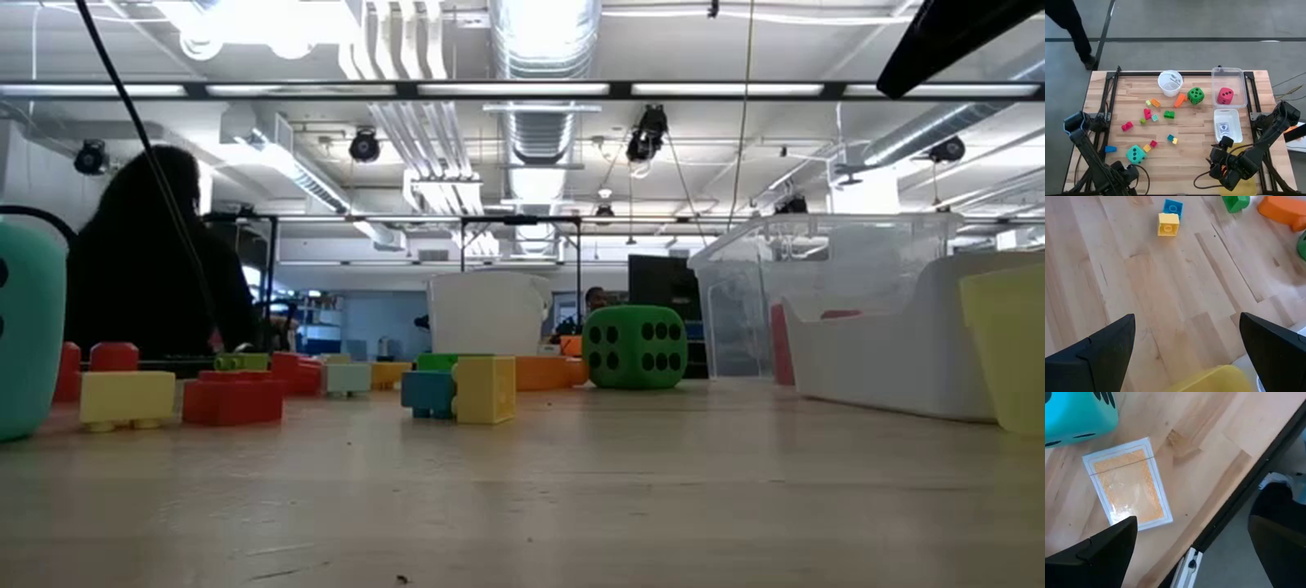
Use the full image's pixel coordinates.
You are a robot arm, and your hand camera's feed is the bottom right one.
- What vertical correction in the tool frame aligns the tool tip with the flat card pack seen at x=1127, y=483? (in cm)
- Up 0.4 centimetres.
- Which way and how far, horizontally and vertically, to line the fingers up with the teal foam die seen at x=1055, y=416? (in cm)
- Left 8.0 centimetres, up 6.1 centimetres.
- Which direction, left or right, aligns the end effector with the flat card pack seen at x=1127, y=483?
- Left.
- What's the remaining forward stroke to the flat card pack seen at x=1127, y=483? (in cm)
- 7.0 centimetres.
